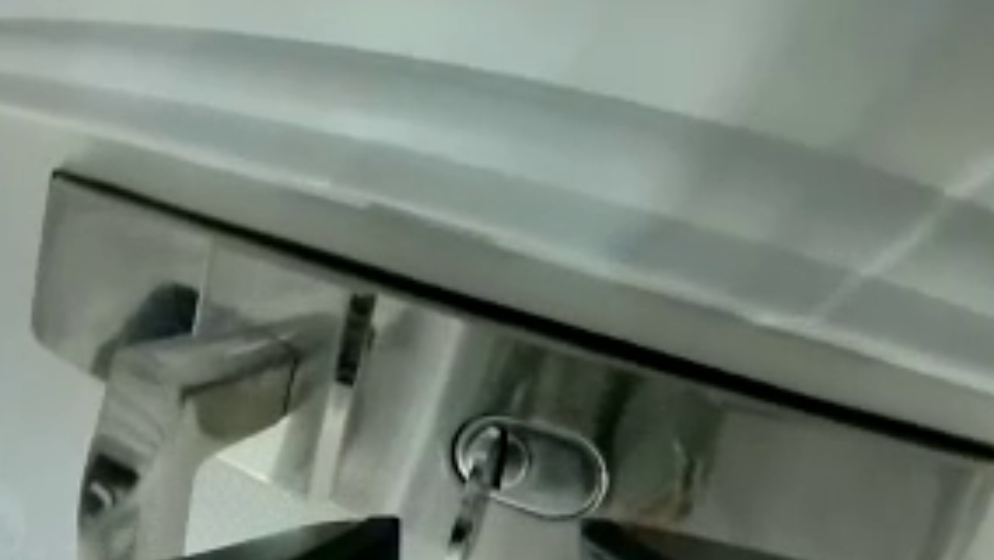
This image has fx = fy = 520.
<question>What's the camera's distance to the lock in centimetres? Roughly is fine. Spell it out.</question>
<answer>thirteen centimetres</answer>
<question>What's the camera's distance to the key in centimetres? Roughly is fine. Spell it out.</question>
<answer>thirteen centimetres</answer>
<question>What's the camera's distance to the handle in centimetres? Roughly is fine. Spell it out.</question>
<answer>ten centimetres</answer>
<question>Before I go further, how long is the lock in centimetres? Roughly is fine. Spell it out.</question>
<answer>four centimetres</answer>
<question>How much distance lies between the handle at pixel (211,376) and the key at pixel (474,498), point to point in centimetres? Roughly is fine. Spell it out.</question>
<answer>seven centimetres</answer>
